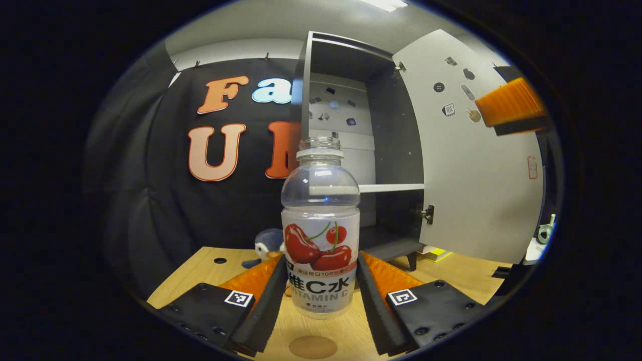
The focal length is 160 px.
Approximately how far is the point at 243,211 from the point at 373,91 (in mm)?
861

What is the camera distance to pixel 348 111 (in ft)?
2.107

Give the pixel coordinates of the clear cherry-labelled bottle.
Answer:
(321, 240)

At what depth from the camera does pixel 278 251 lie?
32.1 centimetres

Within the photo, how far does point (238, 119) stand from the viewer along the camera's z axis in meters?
0.641

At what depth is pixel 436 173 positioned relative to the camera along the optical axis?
0.342 m

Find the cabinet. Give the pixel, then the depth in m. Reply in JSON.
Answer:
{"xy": [351, 125], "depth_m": 0.641}

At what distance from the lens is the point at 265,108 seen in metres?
0.678

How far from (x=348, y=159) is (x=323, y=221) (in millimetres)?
548

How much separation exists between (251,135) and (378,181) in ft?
1.999

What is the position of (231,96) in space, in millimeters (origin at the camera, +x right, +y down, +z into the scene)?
(-463, -517, 624)

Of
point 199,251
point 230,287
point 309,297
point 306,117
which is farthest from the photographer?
point 199,251

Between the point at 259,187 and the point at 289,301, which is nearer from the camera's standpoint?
the point at 289,301

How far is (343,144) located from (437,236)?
500 mm

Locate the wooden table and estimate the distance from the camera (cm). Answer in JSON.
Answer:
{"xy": [200, 271], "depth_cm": 36.5}

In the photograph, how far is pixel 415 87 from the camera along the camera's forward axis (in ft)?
1.165

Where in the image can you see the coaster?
(313, 347)

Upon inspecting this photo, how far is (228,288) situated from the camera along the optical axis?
2.88 inches

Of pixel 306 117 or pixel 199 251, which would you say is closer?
pixel 306 117

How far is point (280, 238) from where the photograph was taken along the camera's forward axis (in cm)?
34.2

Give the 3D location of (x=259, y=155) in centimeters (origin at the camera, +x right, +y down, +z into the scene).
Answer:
(-27.2, -14.3, 67.2)
